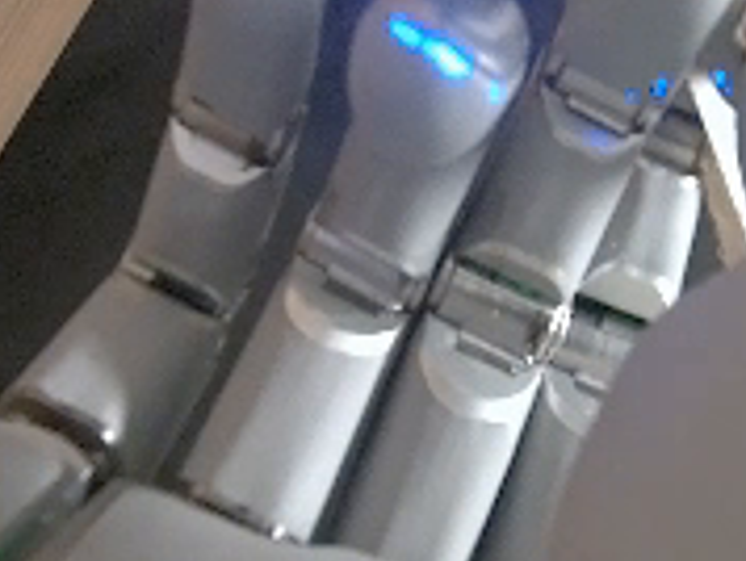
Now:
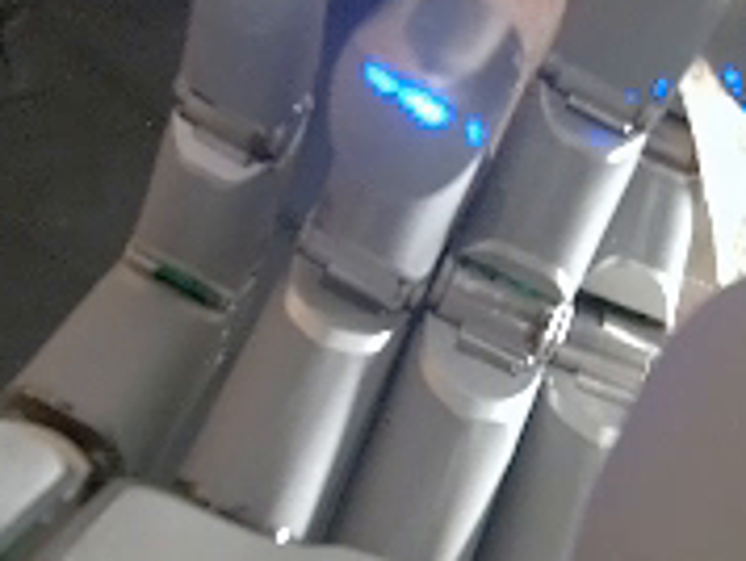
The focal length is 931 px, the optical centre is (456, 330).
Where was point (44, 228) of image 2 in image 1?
hidden
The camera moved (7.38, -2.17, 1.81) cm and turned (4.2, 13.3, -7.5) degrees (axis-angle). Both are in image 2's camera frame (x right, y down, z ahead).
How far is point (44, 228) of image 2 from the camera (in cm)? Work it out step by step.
Same point in image 1: hidden, so can't triangulate
Estimated depth ≈ 50.5 cm
